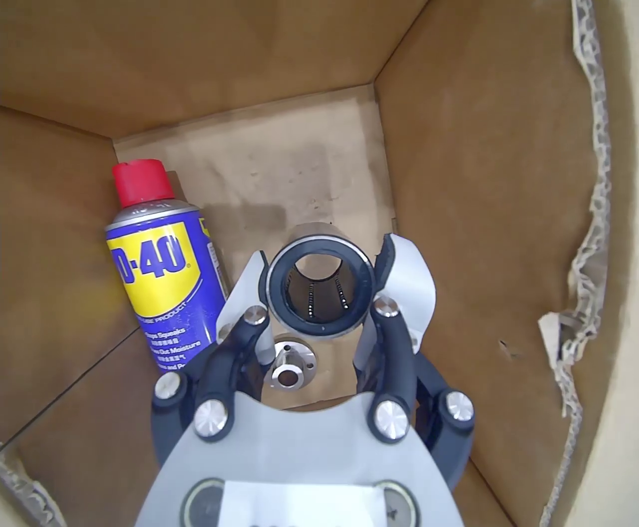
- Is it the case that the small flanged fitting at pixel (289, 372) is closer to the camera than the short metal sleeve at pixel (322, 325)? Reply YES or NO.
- NO.
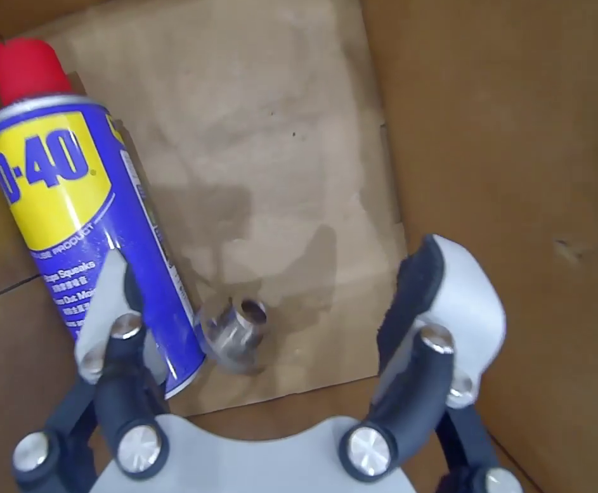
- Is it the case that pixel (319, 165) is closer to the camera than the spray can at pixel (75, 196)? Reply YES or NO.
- NO.
